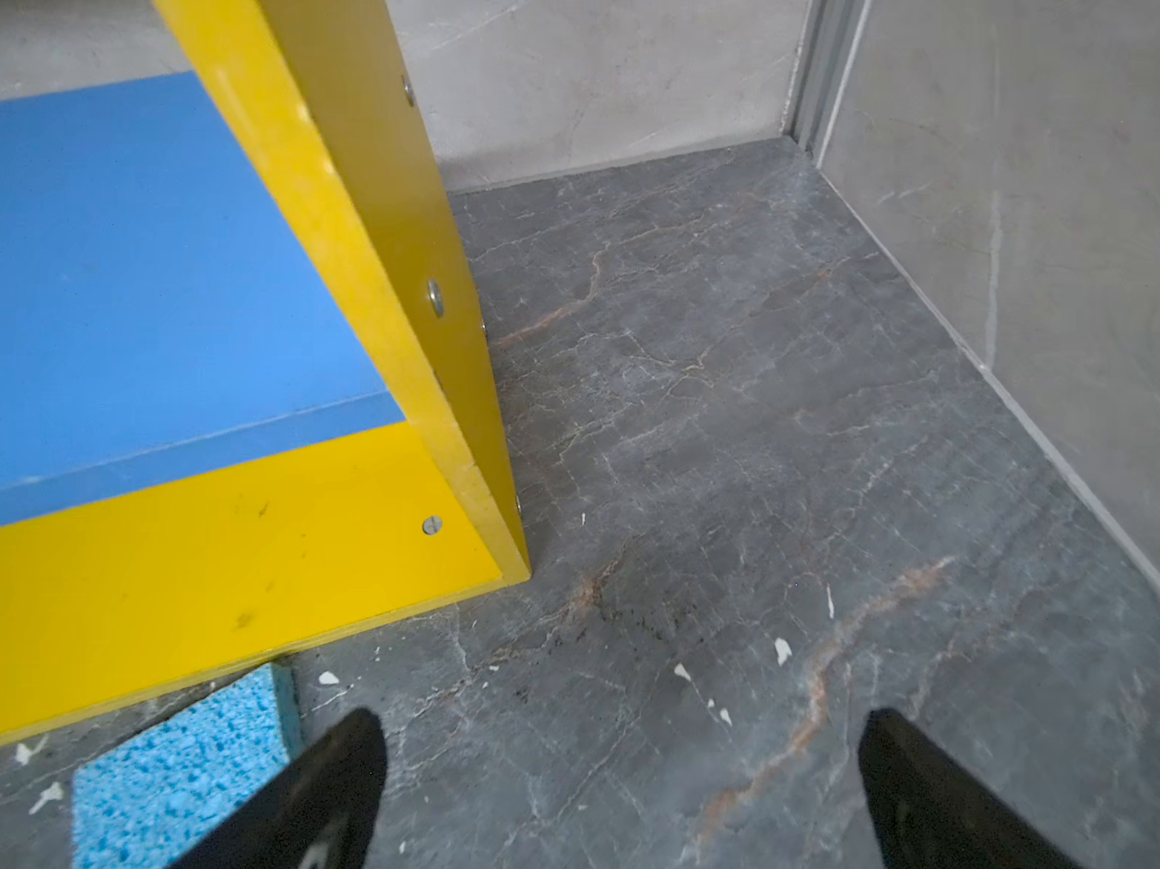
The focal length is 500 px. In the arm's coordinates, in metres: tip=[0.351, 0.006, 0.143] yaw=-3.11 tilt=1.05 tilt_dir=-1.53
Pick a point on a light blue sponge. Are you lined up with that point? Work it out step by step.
Light blue sponge: pixel (176, 776)
Where the gripper would land, going straight down: (625, 768)
Offset right in the image: about -0.178 m
Offset up in the image: about -0.001 m
Image right, in the arm's axes = (cos(yaw), sin(yaw)) = (cos(-3.11), sin(-3.11)) = (-1.000, -0.032)
Image up, in the arm's axes = (-sin(yaw), cos(yaw)) = (0.032, -1.000)
Move = offset right * image right + offset up * image up = -0.178 * (-1.000, -0.032) + (-0.001) * (0.032, -1.000) = (0.178, 0.007) m
New position = tip + move = (0.351, 0.006) + (0.178, 0.007) = (0.529, 0.013) m
Distance to move = sqrt(0.178^2 + 0.007^2) = 0.178 m
Lined up (within 0.02 m)? 0.178 >= 0.02, so no
